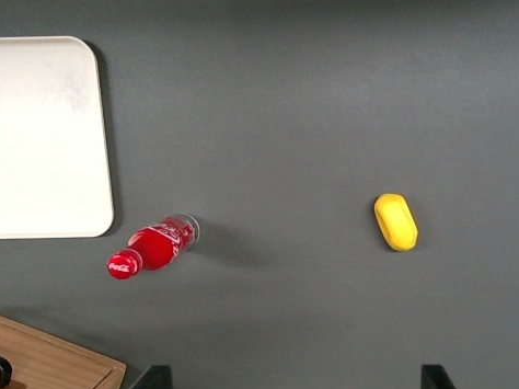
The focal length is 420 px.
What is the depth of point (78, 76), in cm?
55.9
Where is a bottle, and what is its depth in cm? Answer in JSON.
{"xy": [151, 246], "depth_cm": 46.9}
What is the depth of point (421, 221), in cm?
59.6
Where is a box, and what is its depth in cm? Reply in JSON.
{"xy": [29, 387], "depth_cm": 52.0}
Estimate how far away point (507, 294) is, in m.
0.616
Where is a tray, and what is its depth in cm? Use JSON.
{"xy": [29, 140], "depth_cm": 57.5}
